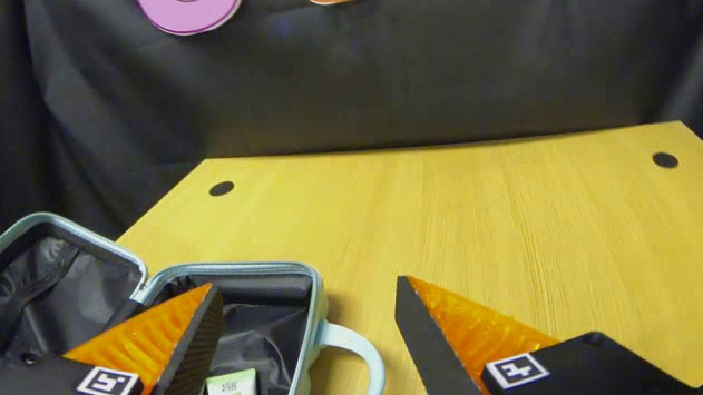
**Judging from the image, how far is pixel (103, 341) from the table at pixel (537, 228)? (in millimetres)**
~512 mm.

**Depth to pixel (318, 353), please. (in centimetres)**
~33.5 cm.

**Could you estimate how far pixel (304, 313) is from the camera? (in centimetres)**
~40.4 cm.

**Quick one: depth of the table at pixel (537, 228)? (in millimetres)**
~465 mm.

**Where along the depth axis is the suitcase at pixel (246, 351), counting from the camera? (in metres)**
~0.367 m.

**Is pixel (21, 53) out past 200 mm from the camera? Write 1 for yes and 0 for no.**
1

